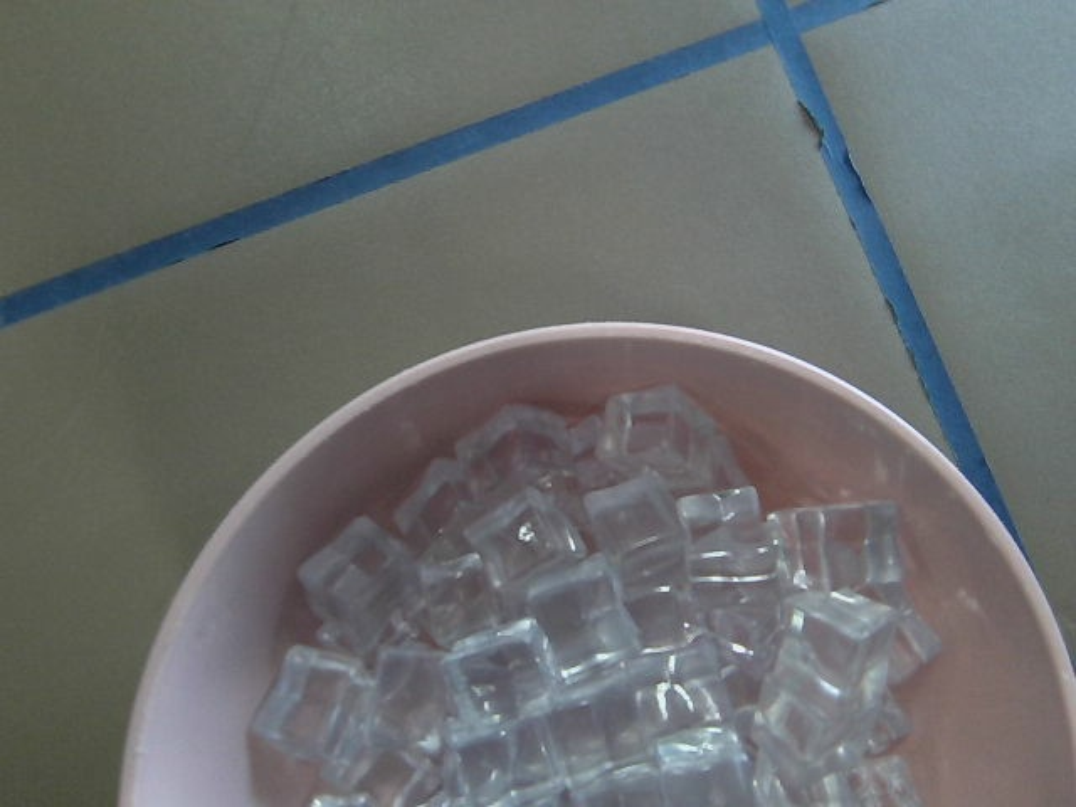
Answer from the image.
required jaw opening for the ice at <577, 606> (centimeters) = 2.1
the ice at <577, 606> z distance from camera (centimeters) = 20.2
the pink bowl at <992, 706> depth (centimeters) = 18.8
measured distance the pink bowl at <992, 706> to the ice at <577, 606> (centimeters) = 10.3
